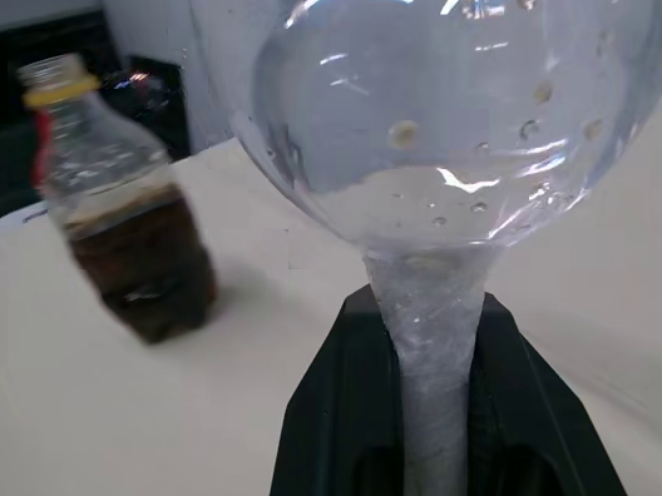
Measure the bottle for me, longest side. Tell me briefly.
I'd guess 16.8 centimetres.
Based on this photo, what's the distance between the bottle at pixel <105, 180> and the dark drink at pixel <144, 256>? Tell me briefly.
Approximately 4.6 centimetres.
